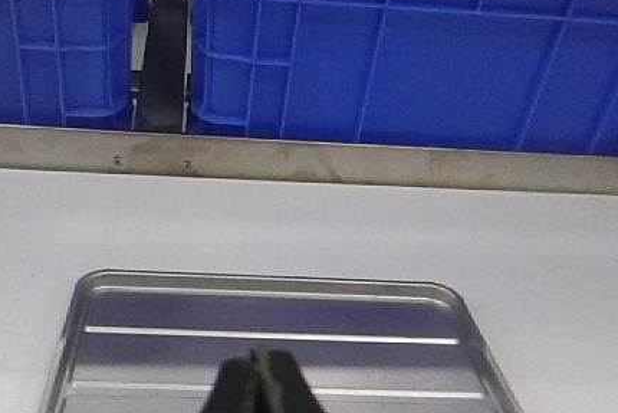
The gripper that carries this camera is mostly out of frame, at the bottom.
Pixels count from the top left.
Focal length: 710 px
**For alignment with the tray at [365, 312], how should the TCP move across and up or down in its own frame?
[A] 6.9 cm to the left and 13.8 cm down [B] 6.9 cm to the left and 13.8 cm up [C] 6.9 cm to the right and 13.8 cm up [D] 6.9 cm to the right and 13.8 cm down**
[D]

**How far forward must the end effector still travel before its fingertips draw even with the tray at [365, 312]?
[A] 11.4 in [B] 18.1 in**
[A]

